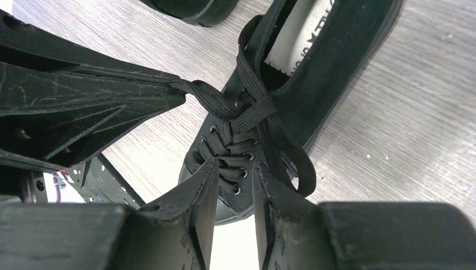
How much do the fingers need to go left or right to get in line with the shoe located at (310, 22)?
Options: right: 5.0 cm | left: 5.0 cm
right: 5.0 cm

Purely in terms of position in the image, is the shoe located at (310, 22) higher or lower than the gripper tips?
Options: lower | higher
higher

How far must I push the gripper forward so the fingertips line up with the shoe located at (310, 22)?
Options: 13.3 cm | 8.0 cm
8.0 cm

